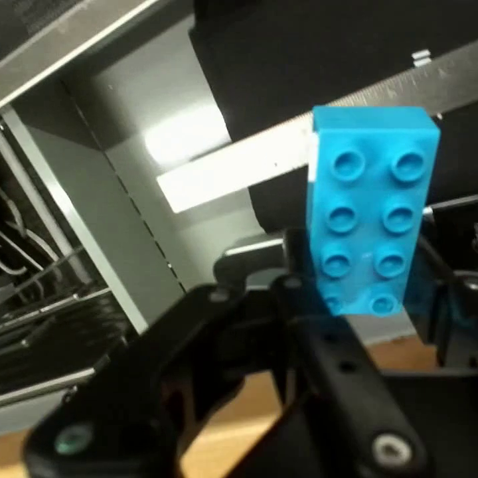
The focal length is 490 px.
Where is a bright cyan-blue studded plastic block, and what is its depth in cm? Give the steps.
Pixel: (370, 200)
Edge pixels: (364, 314), (376, 107)
Apparent size = sqrt((376 - 364)**2 + (314 - 107)**2) = 207 px
Physical size ~ 6.6 cm
Distance from the camera = focal length * physical size / apparent size = 490 * 6.6 / 207 = 15.6 cm
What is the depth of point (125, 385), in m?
0.088
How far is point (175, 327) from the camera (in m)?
0.105
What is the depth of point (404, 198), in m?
0.143
